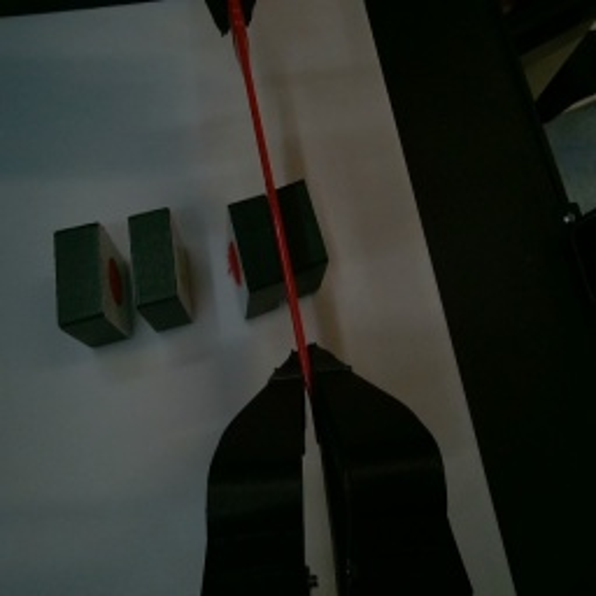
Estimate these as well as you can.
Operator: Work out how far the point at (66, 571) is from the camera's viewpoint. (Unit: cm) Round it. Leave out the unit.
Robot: 17
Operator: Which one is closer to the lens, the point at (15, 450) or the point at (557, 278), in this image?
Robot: point at (15, 450)
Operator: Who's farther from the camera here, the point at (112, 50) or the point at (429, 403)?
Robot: point at (112, 50)
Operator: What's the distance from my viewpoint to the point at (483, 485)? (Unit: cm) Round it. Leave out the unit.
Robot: 19
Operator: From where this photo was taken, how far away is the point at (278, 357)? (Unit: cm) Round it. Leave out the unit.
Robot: 20
